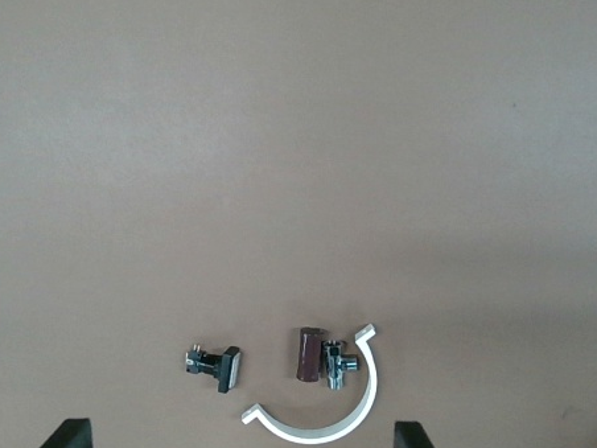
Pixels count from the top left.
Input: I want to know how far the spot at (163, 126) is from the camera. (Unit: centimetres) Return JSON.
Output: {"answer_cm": 60.4}
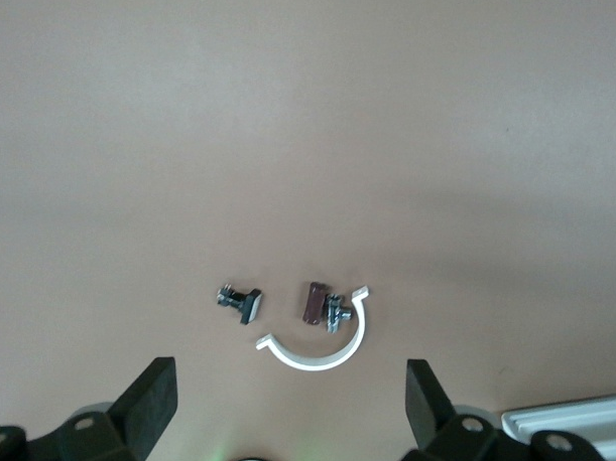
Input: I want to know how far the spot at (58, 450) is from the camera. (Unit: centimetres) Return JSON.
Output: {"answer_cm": 9.8}
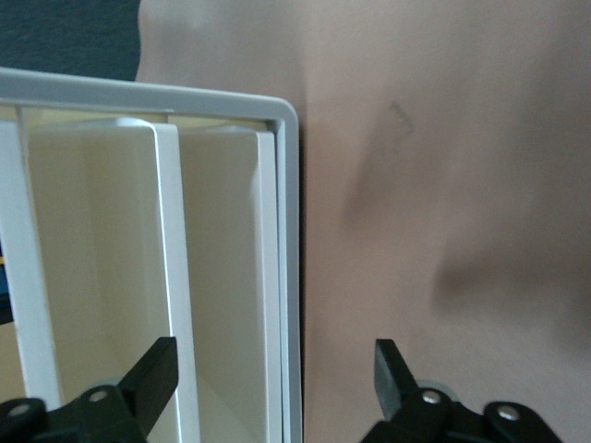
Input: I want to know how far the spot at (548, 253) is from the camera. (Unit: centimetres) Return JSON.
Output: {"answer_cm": 12.8}
